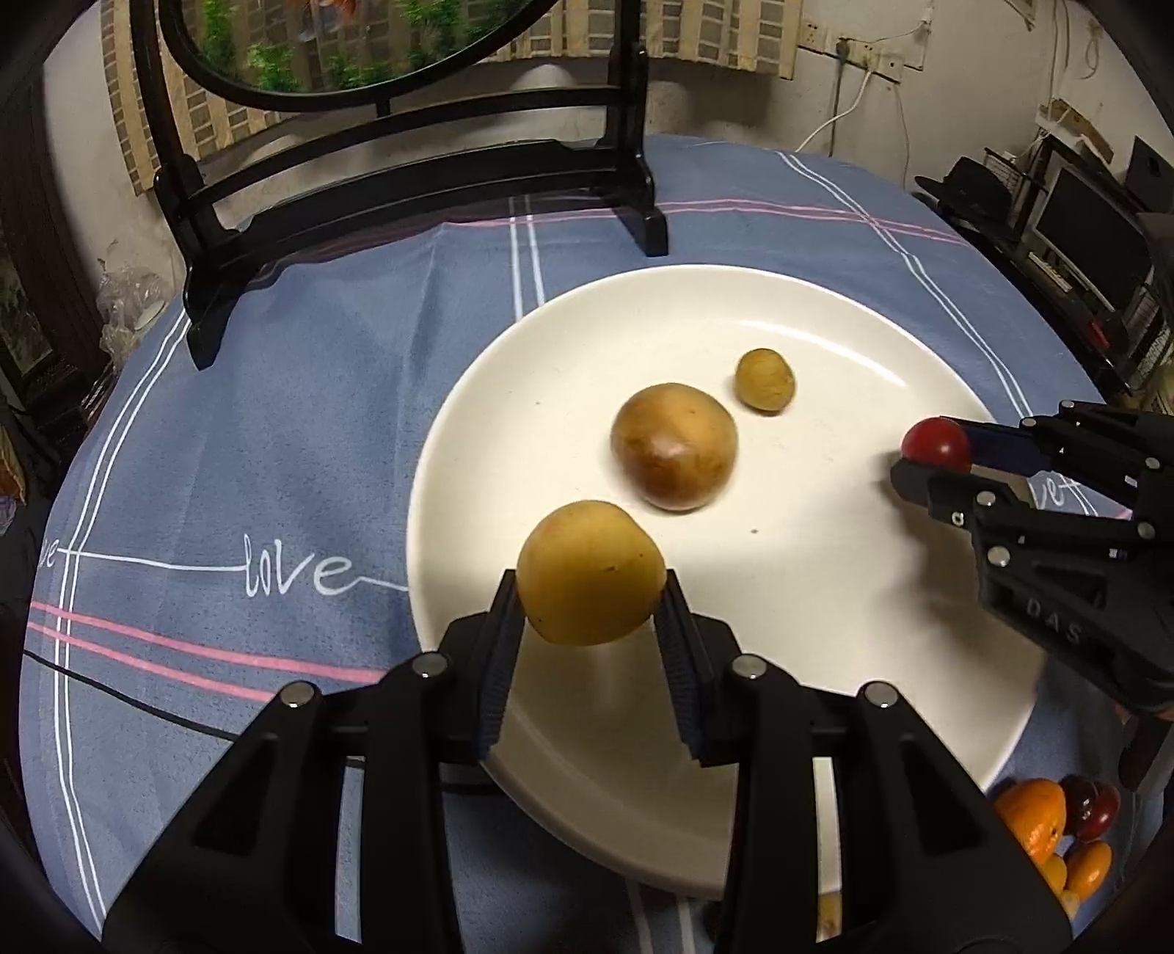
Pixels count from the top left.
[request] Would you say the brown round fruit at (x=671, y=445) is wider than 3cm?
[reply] Yep
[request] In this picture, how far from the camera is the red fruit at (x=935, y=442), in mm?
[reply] 137mm.
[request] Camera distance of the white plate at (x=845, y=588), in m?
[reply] Somewhere near 0.143m.
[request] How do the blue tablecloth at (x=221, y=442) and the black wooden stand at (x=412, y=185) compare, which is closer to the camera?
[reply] It's the blue tablecloth.
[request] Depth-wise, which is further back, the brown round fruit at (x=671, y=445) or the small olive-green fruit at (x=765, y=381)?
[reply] The small olive-green fruit sits farther back.
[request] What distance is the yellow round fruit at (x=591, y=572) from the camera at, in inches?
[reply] About 3.9in.
